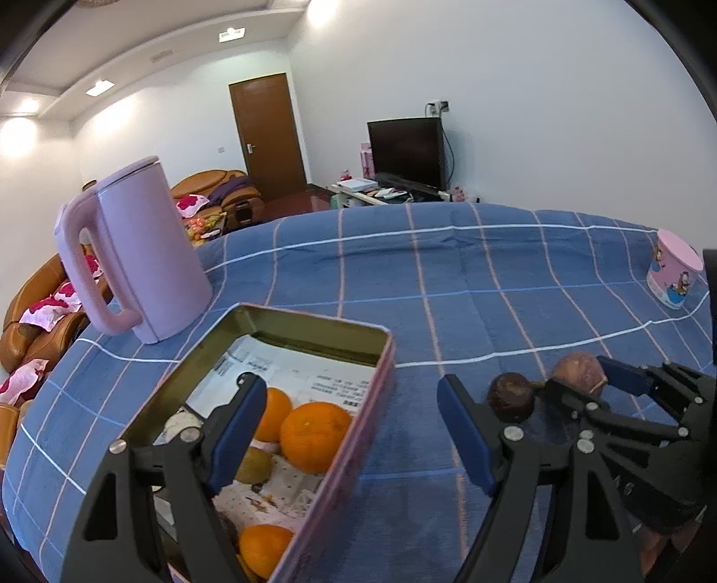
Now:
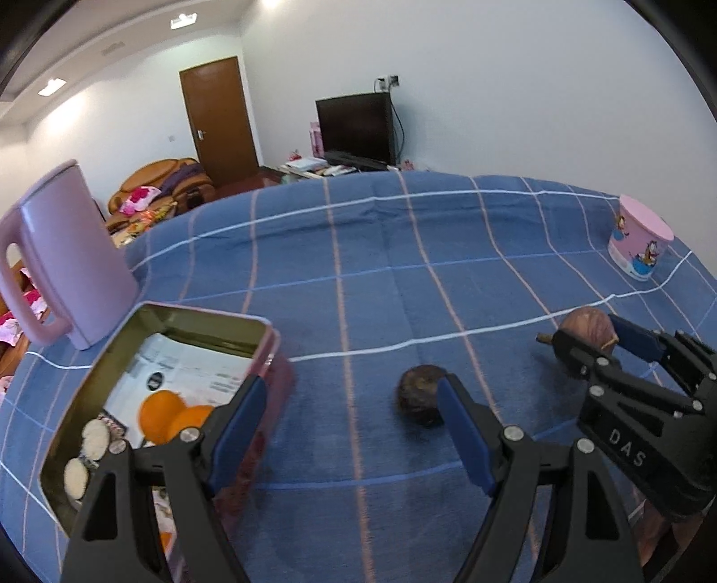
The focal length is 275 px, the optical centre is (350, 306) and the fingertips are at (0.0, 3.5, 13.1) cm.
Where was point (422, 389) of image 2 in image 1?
[510, 391]
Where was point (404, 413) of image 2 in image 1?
[495, 411]
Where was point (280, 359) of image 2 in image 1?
[392, 365]
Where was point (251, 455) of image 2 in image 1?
[363, 449]
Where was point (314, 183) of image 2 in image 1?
[397, 208]
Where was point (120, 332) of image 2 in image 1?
[212, 330]
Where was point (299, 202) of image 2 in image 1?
[384, 225]
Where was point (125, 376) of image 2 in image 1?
[212, 373]
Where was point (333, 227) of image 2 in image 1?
[416, 251]
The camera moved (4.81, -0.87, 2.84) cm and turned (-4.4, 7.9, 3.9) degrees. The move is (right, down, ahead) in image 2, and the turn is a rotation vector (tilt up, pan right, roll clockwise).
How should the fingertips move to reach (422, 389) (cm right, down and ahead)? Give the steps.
Same point in image 1: (510, 391)
Lens distortion: too large to triangulate
Depth by eye: about 14.3 cm
Right of the camera: about 3.9 cm
Down from the camera: about 4.6 cm
Offset = (right, down, depth) - fingertips = (3.9, 4.6, 14.3) - (0.0, 3.5, 13.1) = (3.9, 1.1, 1.2) cm
Would closing now pinch that exact spot? maybe
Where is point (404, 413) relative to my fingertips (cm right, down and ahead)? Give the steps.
Same point in image 1: (495, 411)
Lens distortion: too large to triangulate
Depth by eye: about 14.3 cm
Right of the camera: about 3.0 cm
Down from the camera: about 6.0 cm
Offset = (right, down, depth) - fingertips = (3.0, 6.0, 14.3) - (0.0, 3.5, 13.1) = (3.0, 2.5, 1.2) cm
Would closing now pinch that exact spot? no
